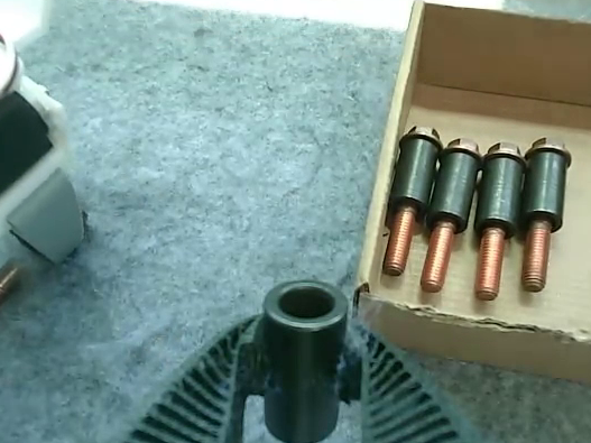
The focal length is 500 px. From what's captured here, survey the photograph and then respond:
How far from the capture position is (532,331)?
152 mm

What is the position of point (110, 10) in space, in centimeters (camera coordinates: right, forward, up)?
(-11.4, 32.7, 13.0)

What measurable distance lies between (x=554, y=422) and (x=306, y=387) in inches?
4.78

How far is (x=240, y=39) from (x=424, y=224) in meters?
0.162

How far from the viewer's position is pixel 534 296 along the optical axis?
0.678 ft

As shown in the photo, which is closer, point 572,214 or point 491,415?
point 491,415

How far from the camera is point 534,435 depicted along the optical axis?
0.587ft

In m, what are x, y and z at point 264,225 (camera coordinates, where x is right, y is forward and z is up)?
(-0.014, 0.235, -0.002)

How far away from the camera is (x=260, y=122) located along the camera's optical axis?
26.9 cm

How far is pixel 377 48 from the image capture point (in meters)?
0.296

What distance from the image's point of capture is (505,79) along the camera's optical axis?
0.851 ft

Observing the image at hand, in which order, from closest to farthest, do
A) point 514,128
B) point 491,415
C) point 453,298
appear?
point 491,415, point 453,298, point 514,128

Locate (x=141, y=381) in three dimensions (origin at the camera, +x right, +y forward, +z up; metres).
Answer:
(-0.059, 0.200, -0.062)

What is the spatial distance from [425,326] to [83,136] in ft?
0.654

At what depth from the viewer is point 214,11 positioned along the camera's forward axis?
32.1 centimetres

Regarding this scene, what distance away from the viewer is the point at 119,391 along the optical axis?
7.84 inches

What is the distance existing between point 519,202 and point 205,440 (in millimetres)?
179

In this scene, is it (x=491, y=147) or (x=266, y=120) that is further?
(x=266, y=120)

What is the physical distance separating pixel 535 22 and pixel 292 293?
19.2cm

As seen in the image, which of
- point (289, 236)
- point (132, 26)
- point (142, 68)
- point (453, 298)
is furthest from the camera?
point (132, 26)

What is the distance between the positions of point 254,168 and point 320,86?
0.066 m

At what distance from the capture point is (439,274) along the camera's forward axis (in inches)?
8.09

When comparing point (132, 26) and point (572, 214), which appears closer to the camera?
point (572, 214)
